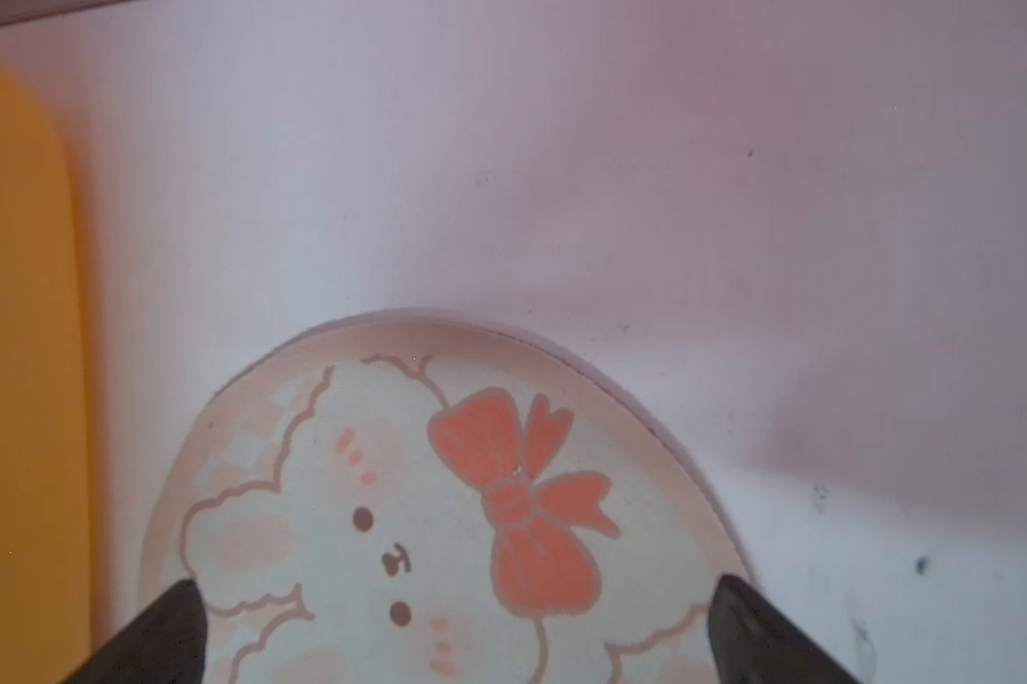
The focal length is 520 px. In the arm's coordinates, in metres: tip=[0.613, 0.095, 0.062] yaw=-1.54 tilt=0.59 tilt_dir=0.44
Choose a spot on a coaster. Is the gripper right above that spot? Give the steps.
Coaster: at (453, 546)
Where the gripper would land: (508, 537)
Error right in the image ~ -0.015 m
Error up in the image ~ -0.004 m
Image right, in the arm's axes = (cos(yaw), sin(yaw)) = (cos(-1.54), sin(-1.54)) = (0.031, -1.000)
Image up, in the arm's axes = (-sin(yaw), cos(yaw)) = (1.000, 0.031)
Move = error right * image right + error up * image up = -0.015 * (0.031, -1.000) + (-0.004) * (1.000, 0.031) = (-0.004, 0.015) m
New position = tip + move = (0.613, 0.095) + (-0.004, 0.015) = (0.609, 0.110) m
Distance to move = sqrt((-0.004)**2 + 0.015**2) = 0.016 m
Lined up (within 0.02 m)? 0.016 < 0.02, so yes
